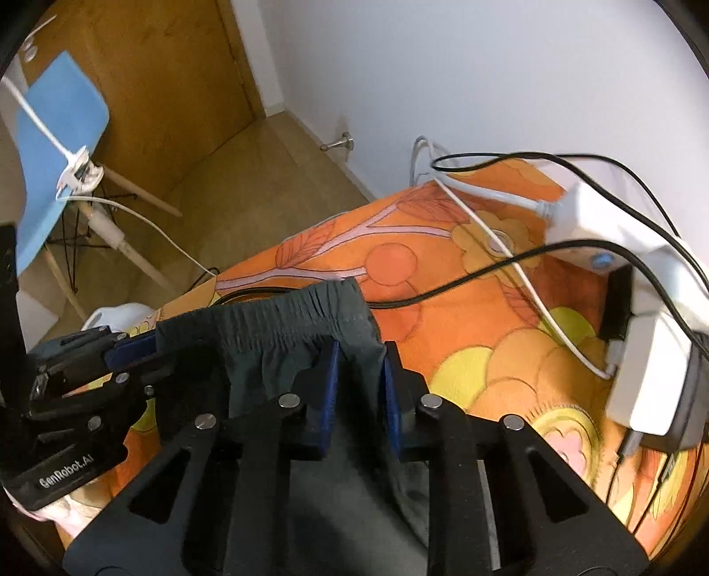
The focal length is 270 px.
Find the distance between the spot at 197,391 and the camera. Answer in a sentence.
The depth is 114 millimeters.
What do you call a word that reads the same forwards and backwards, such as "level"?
A palindrome
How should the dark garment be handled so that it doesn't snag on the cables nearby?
Grip it by its gathered edge and lift it gently, keeping it clear of the cables.
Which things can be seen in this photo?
There are black grippers, a dark garment, a patterned cloth, cables, white plugs or adapters, a blue chair and a wooden door.
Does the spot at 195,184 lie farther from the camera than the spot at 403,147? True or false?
true
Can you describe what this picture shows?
Black gripper jaws are at the gathered edge of a dark garment over an orange flowered cloth, with cables and white adapters to the right and a blue chair near a wooden door in the background.
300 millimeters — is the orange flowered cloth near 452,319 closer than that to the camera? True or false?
true
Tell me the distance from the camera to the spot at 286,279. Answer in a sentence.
The depth is 168 millimeters.
